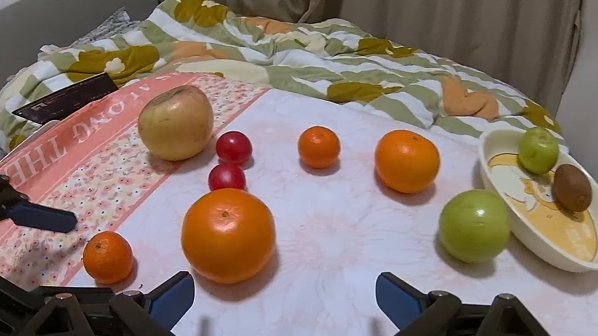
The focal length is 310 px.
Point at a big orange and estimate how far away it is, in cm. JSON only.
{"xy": [228, 236], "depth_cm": 16.5}
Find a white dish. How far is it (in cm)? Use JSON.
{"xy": [534, 229], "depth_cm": 17.7}
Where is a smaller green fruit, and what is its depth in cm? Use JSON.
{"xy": [539, 149], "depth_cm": 24.5}
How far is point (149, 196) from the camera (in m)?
0.25
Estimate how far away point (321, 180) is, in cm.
26.2
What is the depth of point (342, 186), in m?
0.26
